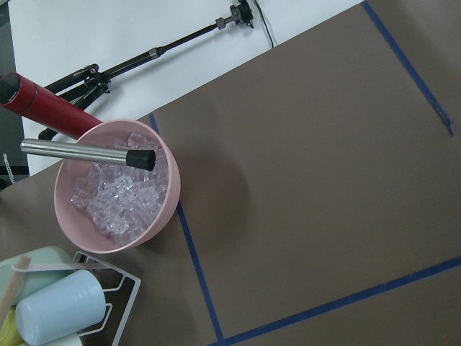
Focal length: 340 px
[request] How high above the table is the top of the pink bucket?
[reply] approx. 92 millimetres
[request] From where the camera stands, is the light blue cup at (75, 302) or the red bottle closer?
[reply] the light blue cup
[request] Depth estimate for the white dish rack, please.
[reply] approx. 529 millimetres
